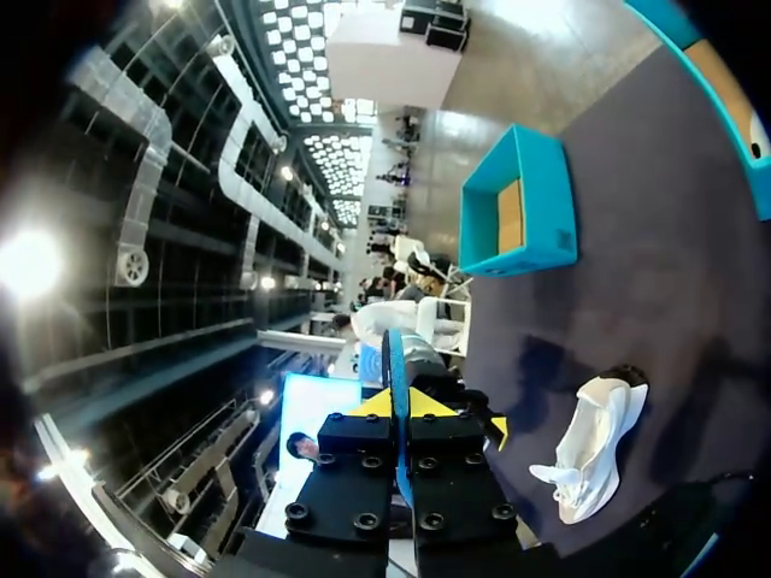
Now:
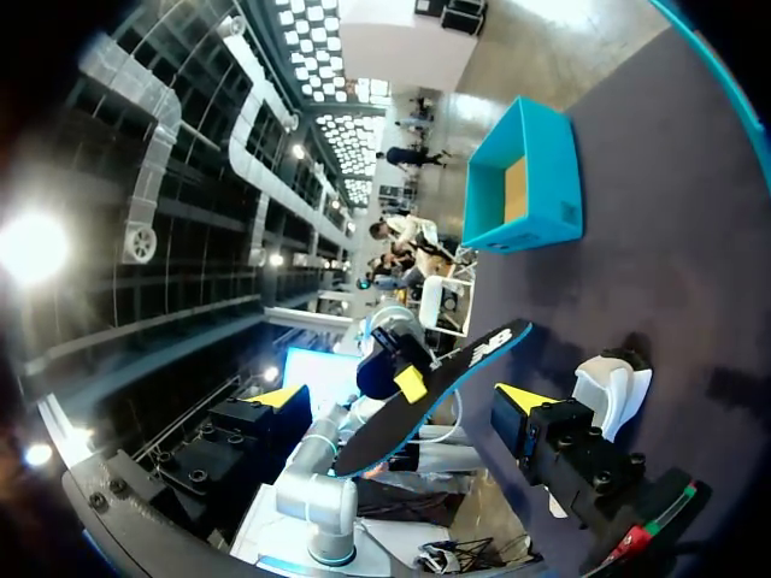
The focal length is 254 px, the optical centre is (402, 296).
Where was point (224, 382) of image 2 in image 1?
[220, 406]
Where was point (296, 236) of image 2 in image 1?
[287, 258]
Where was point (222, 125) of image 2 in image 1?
[211, 147]
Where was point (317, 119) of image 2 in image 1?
[305, 140]
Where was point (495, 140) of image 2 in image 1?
[488, 166]
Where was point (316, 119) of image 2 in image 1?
[303, 140]
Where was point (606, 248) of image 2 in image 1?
[601, 272]
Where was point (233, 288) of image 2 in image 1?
[225, 311]
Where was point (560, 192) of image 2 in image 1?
[555, 219]
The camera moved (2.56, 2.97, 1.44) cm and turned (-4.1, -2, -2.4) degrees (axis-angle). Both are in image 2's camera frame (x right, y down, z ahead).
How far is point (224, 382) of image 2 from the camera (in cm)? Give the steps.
In image 1: (220, 406)
Lens distortion: too large to triangulate
Depth ≈ 490.7 cm
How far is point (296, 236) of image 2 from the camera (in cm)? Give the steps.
In image 1: (287, 258)
Lens distortion: too large to triangulate
Depth ≈ 735.3 cm
